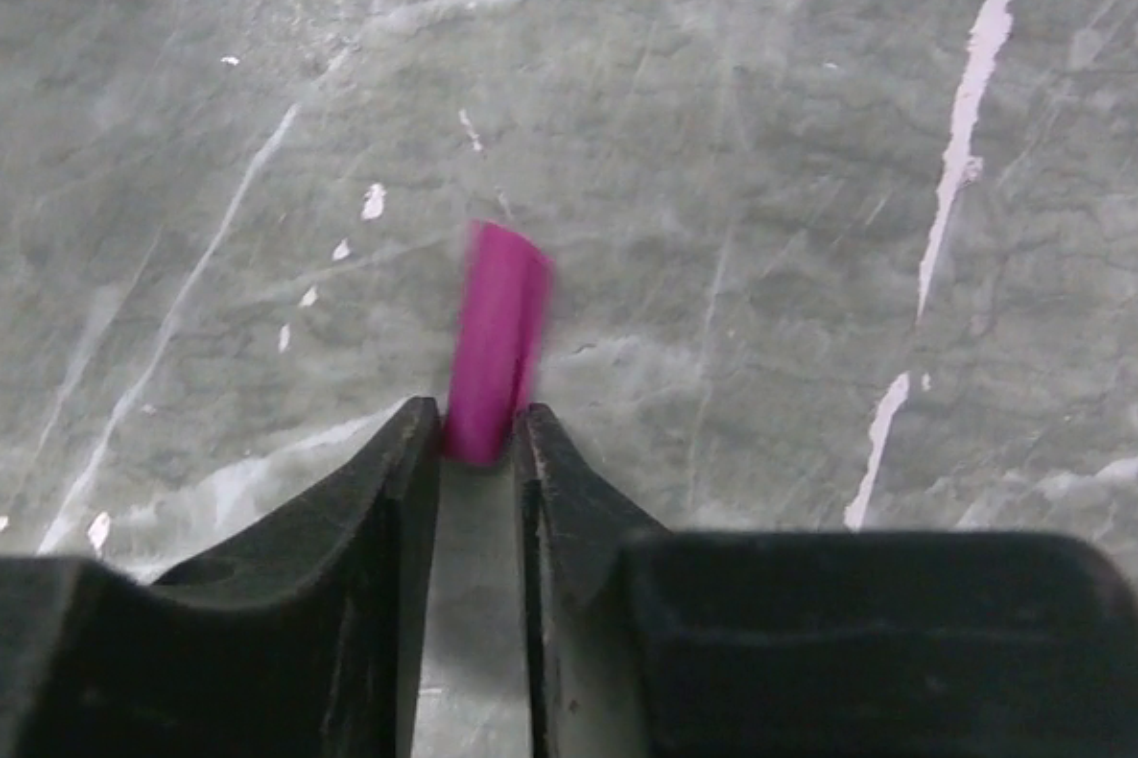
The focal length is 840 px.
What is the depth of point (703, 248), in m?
0.152
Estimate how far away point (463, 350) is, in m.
0.151
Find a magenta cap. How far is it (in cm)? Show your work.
Pixel: (509, 267)
Edge pixels: (481, 465), (515, 233)
Size in the image = √((515 − 481)² + (465 − 233)²) = 234 px
Actual size ≈ 4.2 cm
Distance from the camera = focal length × actual size / size in the image = 840 × 4.2 / 234 = 15.1 cm
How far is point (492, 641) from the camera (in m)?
0.154
